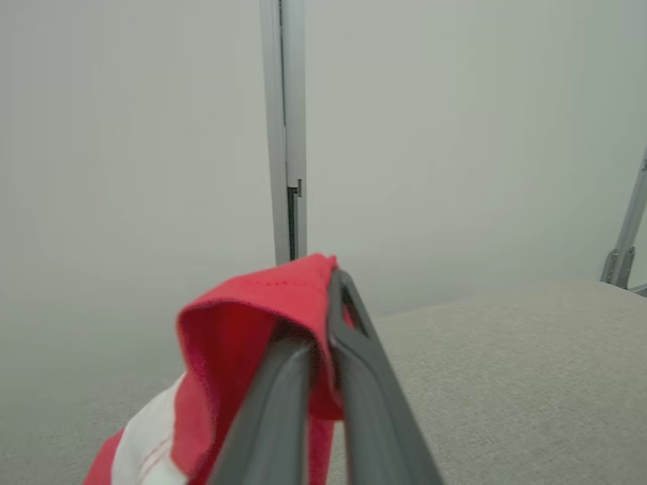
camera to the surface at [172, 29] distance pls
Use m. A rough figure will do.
about 0.57 m

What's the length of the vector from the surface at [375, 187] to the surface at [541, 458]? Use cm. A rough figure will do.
about 57 cm

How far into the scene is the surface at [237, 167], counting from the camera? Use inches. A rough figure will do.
about 26 in

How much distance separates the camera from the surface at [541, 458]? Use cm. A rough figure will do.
about 29 cm

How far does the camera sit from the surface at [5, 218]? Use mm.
about 574 mm

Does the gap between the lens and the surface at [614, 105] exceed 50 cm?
yes

